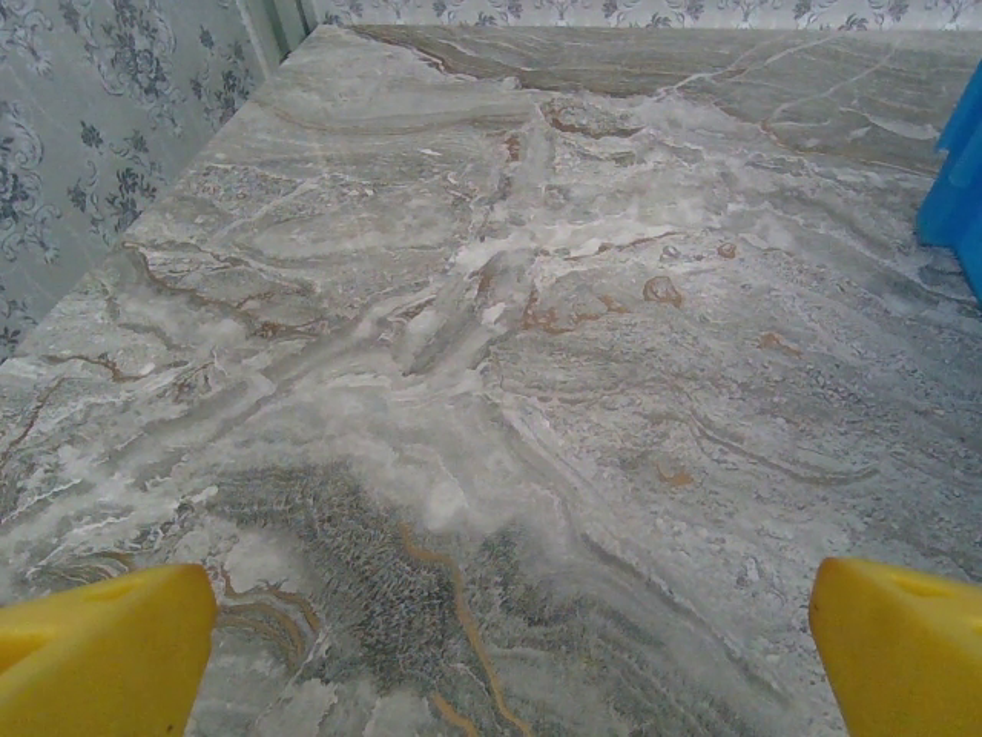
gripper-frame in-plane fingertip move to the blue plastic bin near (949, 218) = right by 15.4 cm, up by 3.0 cm
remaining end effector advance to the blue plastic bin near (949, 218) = 14.3 cm
